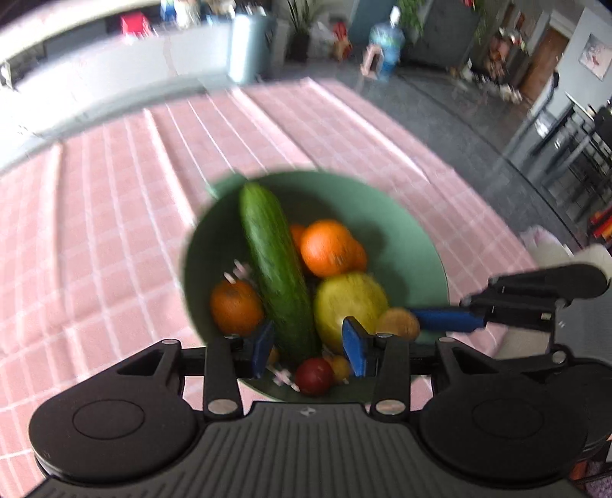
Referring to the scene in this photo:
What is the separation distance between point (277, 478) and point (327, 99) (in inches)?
22.98

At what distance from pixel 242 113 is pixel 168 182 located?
7.64 inches

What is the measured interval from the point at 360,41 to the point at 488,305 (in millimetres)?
2695

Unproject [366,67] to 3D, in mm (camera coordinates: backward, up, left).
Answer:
(-1732, 1381, -435)

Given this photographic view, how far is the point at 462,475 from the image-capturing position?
3.7 centimetres

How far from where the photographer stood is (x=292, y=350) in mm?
206

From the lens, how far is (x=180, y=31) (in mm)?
1041

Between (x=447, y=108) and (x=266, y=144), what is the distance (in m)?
2.086

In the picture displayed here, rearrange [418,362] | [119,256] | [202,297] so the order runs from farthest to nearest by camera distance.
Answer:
[119,256]
[202,297]
[418,362]

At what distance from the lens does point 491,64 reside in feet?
10.024

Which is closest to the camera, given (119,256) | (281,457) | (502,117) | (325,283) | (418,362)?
(281,457)

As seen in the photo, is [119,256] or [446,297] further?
[119,256]

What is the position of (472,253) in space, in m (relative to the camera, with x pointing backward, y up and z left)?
(-0.344, 0.003, -0.226)

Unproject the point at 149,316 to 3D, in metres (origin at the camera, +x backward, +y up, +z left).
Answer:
(-0.221, -0.053, 0.139)

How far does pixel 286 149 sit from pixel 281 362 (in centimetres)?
28.6

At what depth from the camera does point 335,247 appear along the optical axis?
211 millimetres

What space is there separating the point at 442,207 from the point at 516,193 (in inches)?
58.45

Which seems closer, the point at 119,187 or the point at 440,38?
the point at 119,187

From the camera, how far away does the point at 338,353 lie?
0.693 feet

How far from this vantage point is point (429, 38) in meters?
1.926

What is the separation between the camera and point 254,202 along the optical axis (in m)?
0.211

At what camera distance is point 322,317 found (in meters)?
0.211

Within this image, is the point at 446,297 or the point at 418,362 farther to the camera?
the point at 446,297
